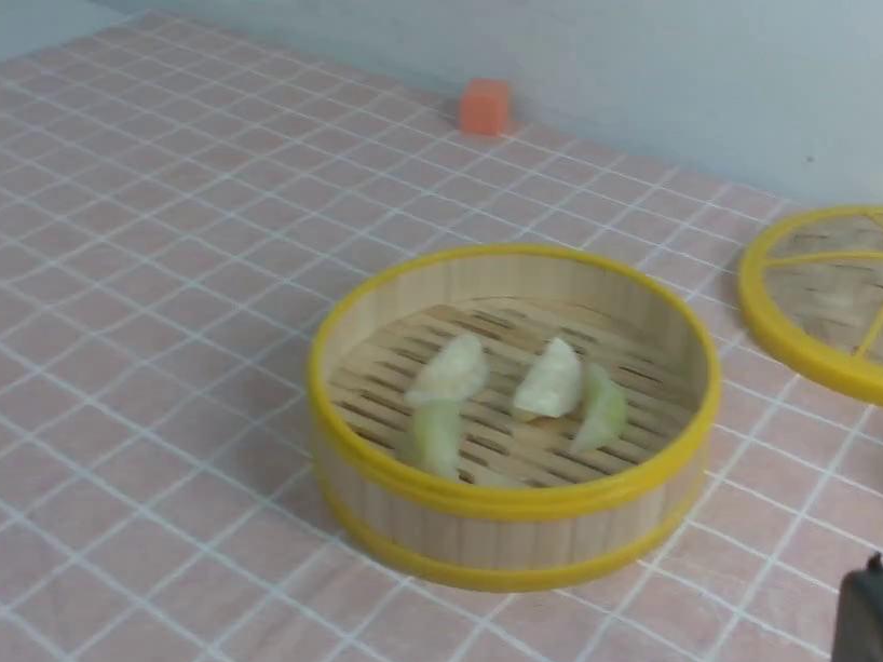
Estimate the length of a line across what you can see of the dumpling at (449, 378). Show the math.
Actual size ≈ 2.9 cm
Opposite edges: (430, 359), (468, 397)
Apparent size = √((468 - 430)² + (397 - 359)²) = 54 px
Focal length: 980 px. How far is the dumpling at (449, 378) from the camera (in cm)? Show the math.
Distance = focal length × actual size / apparent size = 980 × 2.9 / 54 = 52.6 cm
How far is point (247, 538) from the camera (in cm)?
51.1
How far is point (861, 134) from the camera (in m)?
0.746
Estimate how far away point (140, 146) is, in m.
0.846
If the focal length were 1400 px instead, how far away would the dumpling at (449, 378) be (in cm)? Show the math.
Distance = focal length × actual size / apparent size = 1400 × 2.9 / 54 = 75.2 cm
